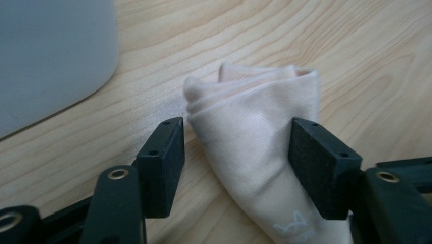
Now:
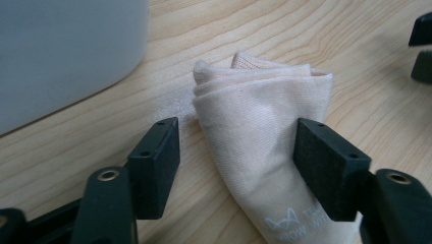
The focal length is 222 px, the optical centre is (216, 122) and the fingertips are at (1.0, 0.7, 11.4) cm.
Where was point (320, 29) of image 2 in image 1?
[302, 32]
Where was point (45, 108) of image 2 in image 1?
[12, 126]
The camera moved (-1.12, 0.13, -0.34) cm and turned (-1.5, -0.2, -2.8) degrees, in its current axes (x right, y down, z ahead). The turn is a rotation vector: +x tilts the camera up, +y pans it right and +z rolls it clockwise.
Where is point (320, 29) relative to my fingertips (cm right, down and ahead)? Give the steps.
Same point in image 1: (302, 32)
Lens distortion: small
Corrected for the turn = (302, 32) rotated by (1.5, 0.2, 2.8) degrees = (308, 29)
Parallax in x = 308 - 320 = -12 px
Pixels from centre = 308 - 216 = 92 px
Depth = (focal length * move right - pixels from centre * move ahead) / parallax = (222 * (-1.12) - 92 * (-0.34)) / (-12) = (-248.64 - (-31.28)) / (-12) = -217.36 / (-12) = 18.1 cm
Right of the camera = (x - centre x) * depth / focal length = (320 - 216) * 18.1 / 222 = 8.5 cm
Down from the camera = (y - centre y) * depth / focal length = (29 - 122) * 18.1 / 222 = -7.6 cm
From the fingertips = (right, down, depth) - fingertips = (8.5, -7.6, 18.1) - (1.0, 0.7, 11.4) = (7.5, -8.3, 6.7) cm
Would closing now pinch that exact spot? no
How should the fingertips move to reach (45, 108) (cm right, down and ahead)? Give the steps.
Same point in image 1: (12, 126)
Lens distortion: small
Corrected for the turn = (12, 126) rotated by (1.5, 0.2, 2.8) degrees = (14, 110)
Parallax in x = 14 - 45 = -31 px
Pixels from centre = 14 - 216 = -202 px
Depth = (focal length * move right - pixels from centre * move ahead) / parallax = (222 * (-1.12) - (-202) * (-0.34)) / (-31) = (-248.64 - 68.68) / (-31) = -317.32 / (-31) = 10.2 cm
Right of the camera = (x - centre x) * depth / focal length = (45 - 216) * 10.2 / 222 = -7.9 cm
Down from the camera = (y - centre y) * depth / focal length = (108 - 122) * 10.2 / 222 = -0.6 cm
From the fingertips = (right, down, depth) - fingertips = (-7.9, -0.6, 10.2) - (1.0, 0.7, 11.4) = (-8.9, -1.3, -1.2) cm
Would closing now pinch that exact spot? no
